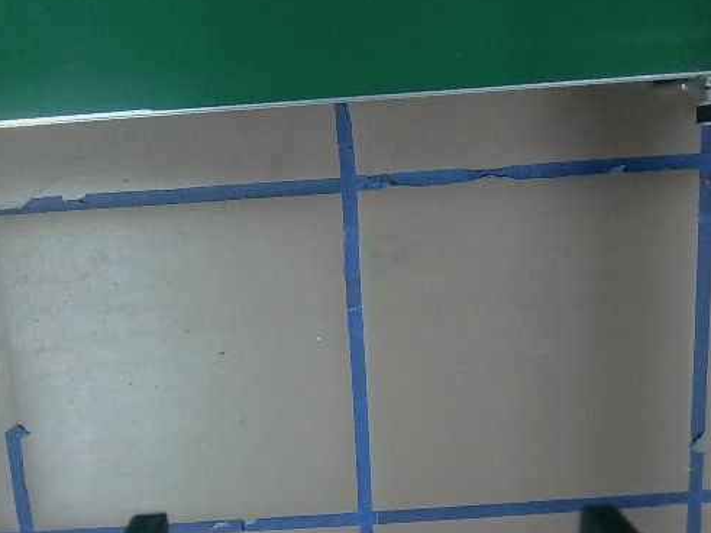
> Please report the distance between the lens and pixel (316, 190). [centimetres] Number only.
45.4
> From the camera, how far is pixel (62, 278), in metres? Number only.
0.453
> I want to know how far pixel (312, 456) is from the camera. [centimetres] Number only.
48.3
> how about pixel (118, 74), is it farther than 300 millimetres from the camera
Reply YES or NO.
YES
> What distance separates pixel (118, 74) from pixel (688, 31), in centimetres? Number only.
31.5
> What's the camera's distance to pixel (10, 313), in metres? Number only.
0.454
